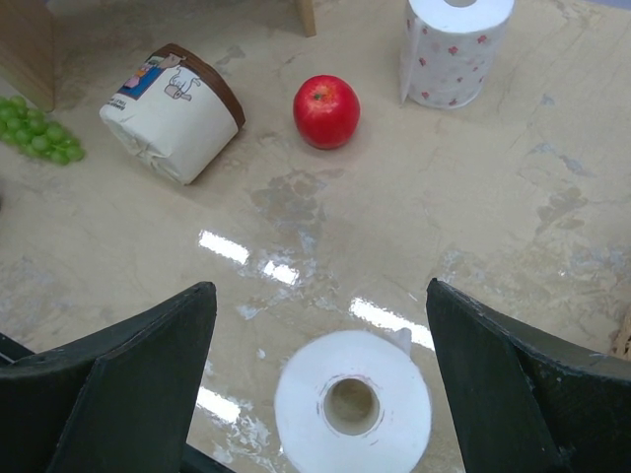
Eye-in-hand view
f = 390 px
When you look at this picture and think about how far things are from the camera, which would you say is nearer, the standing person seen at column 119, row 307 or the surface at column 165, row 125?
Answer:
Can't see any standing person
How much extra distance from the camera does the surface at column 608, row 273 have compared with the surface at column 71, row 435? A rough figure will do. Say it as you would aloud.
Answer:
Thirteen inches
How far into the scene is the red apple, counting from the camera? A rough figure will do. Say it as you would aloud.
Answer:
Sixteen inches
